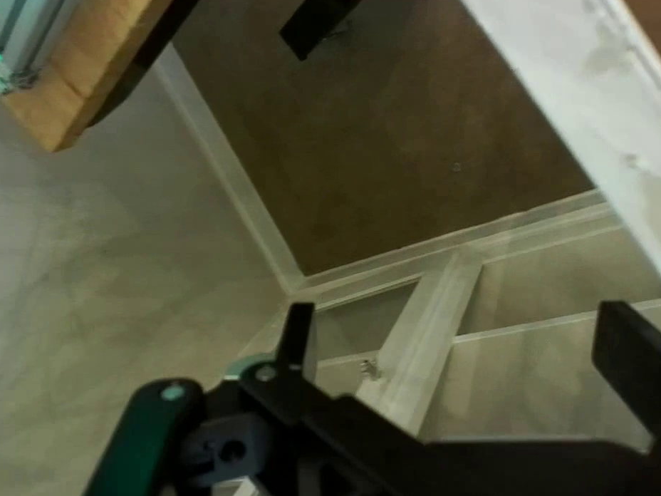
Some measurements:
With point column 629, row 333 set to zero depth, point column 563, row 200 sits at 95.3 centimetres.
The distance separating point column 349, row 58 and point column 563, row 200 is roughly 55.5 centimetres.
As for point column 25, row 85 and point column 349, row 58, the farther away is point column 349, row 58.
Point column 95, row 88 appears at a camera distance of 51.6 centimetres.
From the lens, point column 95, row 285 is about 103.2 centimetres away.
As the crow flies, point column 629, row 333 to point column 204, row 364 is 112.6 centimetres.
